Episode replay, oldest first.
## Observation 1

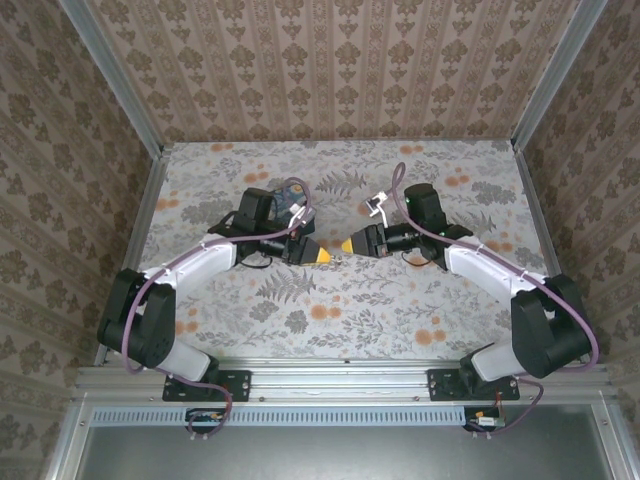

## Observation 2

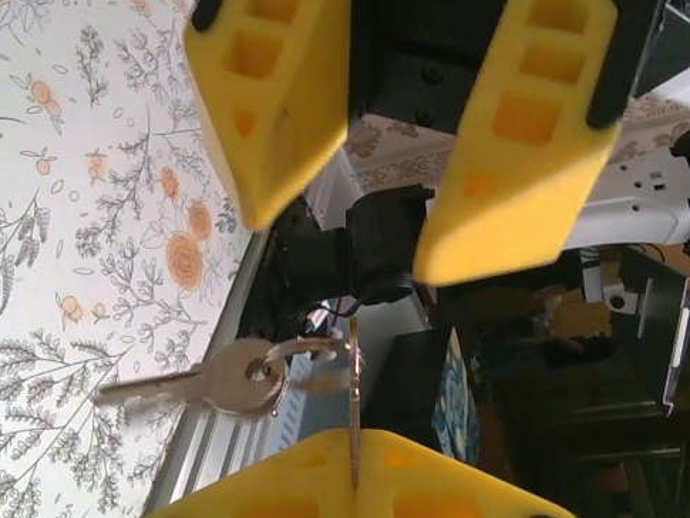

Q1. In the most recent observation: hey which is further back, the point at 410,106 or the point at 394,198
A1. the point at 394,198

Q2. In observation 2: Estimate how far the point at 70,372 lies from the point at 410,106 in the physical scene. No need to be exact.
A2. about 22 centimetres

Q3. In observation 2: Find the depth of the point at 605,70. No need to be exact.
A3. about 10 centimetres

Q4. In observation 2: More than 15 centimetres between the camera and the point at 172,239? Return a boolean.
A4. true

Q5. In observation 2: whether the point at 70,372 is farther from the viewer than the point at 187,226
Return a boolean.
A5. false

